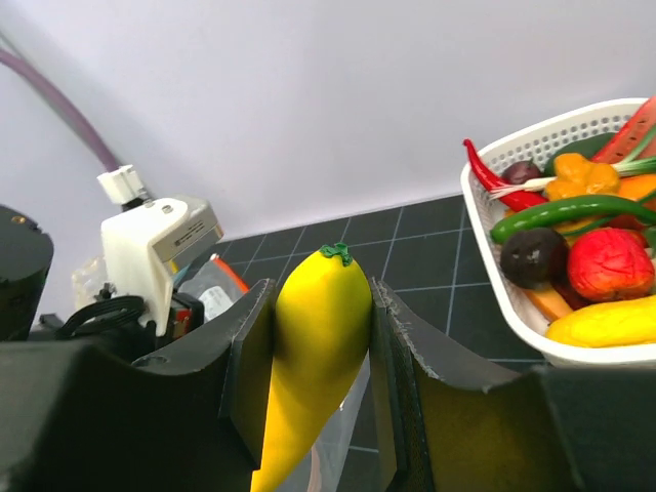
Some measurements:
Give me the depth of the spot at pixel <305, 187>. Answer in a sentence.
The scene depth at the spot at pixel <305, 187> is 76.3 cm.

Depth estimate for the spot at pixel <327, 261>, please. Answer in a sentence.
From where the picture was taken, the spot at pixel <327, 261> is about 11.6 cm away.

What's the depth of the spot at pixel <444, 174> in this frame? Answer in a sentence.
From the lens, the spot at pixel <444, 174> is about 65.3 cm away.

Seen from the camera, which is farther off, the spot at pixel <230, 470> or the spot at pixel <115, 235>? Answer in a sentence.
For the spot at pixel <230, 470> versus the spot at pixel <115, 235>, the deeper object is the spot at pixel <115, 235>.

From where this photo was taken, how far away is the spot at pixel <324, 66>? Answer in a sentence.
Relative to the camera, the spot at pixel <324, 66> sits at a depth of 58.9 cm.

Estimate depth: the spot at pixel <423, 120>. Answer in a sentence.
The distance from the camera to the spot at pixel <423, 120> is 60.1 cm.

